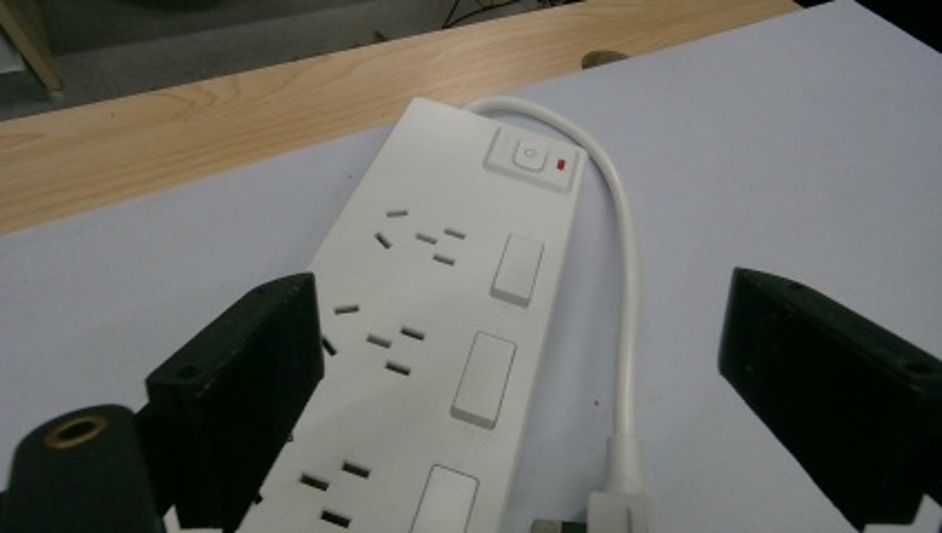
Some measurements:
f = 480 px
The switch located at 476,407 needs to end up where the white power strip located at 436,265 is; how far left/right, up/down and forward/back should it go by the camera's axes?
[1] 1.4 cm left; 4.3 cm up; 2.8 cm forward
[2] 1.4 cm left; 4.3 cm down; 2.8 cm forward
1
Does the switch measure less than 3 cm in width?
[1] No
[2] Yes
2
